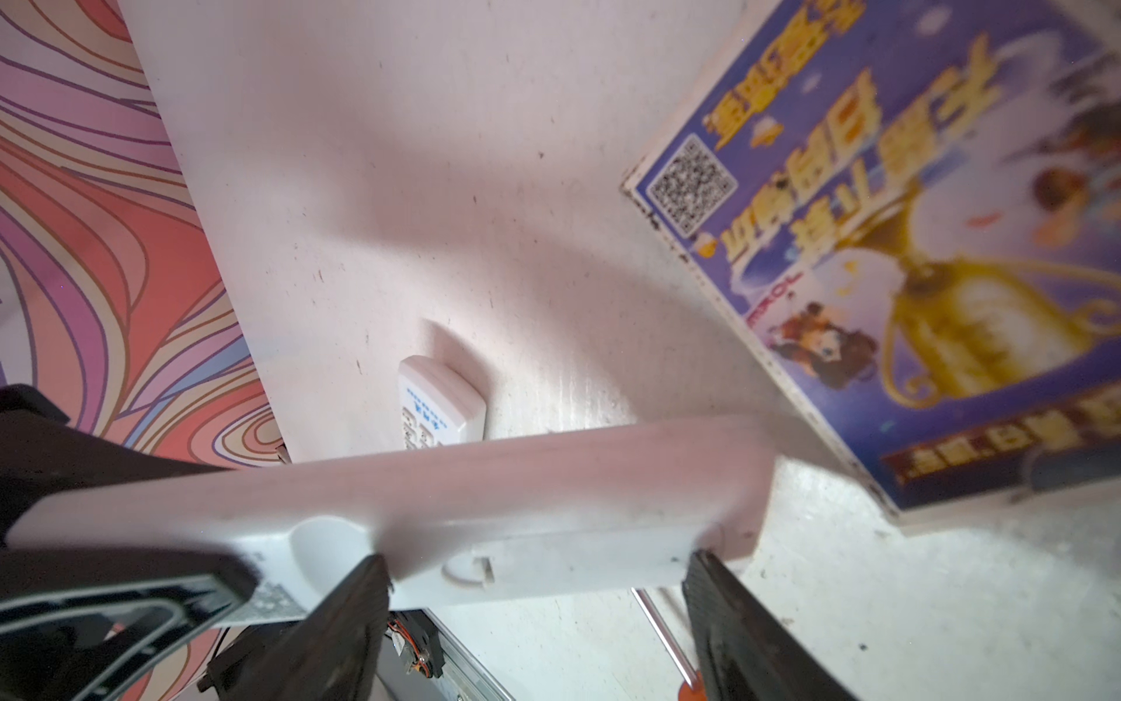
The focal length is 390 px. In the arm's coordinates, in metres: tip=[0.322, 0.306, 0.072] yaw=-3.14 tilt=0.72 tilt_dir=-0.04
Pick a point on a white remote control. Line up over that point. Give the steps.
White remote control: pixel (485, 485)
Going straight down, the gripper lands at: (542, 566)
Offset right in the picture ≈ -0.013 m
Offset up in the picture ≈ 0.021 m
Picture right, in the arm's axes = (cos(yaw), sin(yaw)) = (cos(-3.14), sin(-3.14)) = (-1.000, -0.002)
Picture up, in the arm's axes = (-sin(yaw), cos(yaw)) = (0.002, -1.000)
Move = offset right × picture right + offset up × picture up = -0.013 × (-1.000, -0.002) + 0.021 × (0.002, -1.000) = (0.013, -0.021) m
Goal = tip + move = (0.322, 0.306) + (0.013, -0.021) = (0.335, 0.285) m
Distance to move = √(0.013² + (-0.021)²) = 0.025 m
Lined up to begin with (within 0.02 m)? 0.025 ≥ 0.02, so no
